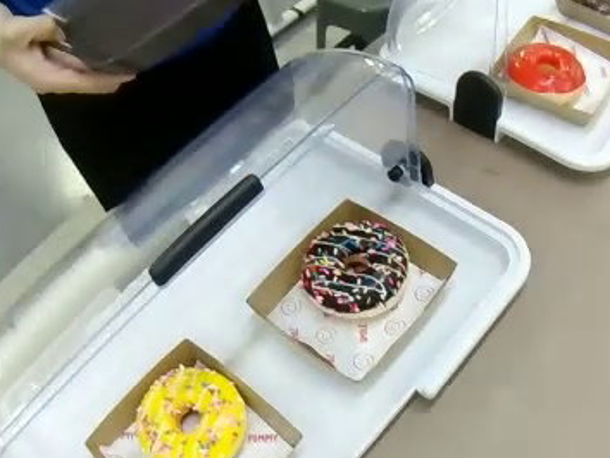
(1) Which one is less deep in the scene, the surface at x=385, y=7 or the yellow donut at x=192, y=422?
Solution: The yellow donut at x=192, y=422
